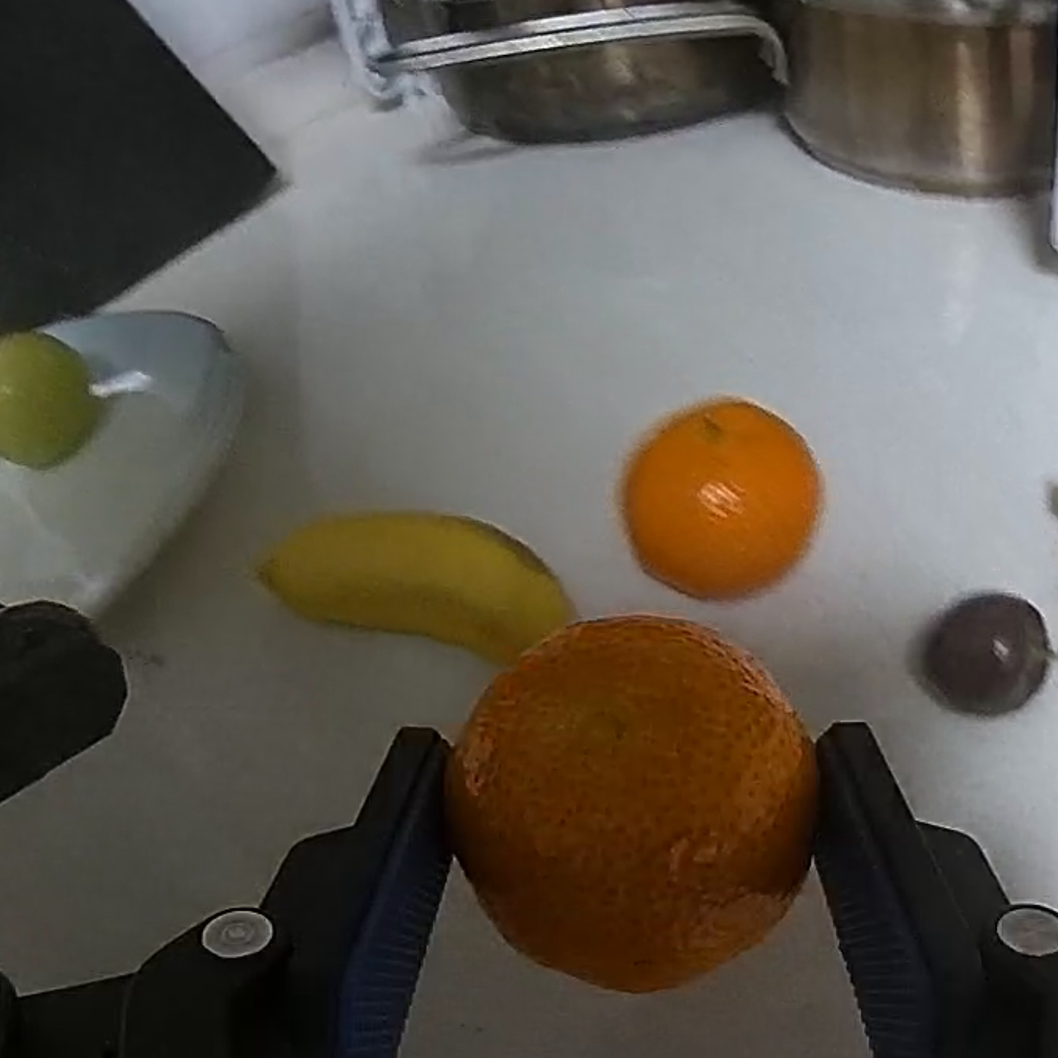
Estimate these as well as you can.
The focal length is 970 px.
Given the dark wrinkled fruit @ (985, 658) and the orange @ (629, 799), the object that is smaller in reality is the dark wrinkled fruit.
Horizontal move in the image needed to bring the dark wrinkled fruit @ (985, 658) to the orange @ (629, 799): left.
With the orange @ (629, 799) as reference, camera depth of the dark wrinkled fruit @ (985, 658): farther.
